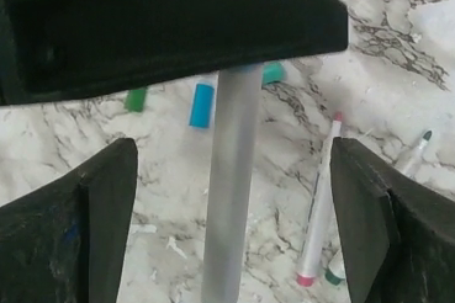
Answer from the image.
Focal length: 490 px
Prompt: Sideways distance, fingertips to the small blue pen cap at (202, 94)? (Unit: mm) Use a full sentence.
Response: The lateral offset of the small blue pen cap at (202, 94) from the gripper fingertips is 29 millimetres left.

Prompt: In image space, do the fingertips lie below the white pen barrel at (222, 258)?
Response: No.

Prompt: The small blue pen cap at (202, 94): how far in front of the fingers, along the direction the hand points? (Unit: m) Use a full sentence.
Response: Only counting the approach direction, the small blue pen cap at (202, 94) is forward of the fingertip plane by 0.133 metres.

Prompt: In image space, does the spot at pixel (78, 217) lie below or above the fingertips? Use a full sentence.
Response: In the photo, the spot at pixel (78, 217) is below the fingertips.

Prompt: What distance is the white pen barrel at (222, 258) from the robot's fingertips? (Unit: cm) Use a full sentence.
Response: The gap between the jaw tips and the white pen barrel at (222, 258) is about 4.4 centimetres.

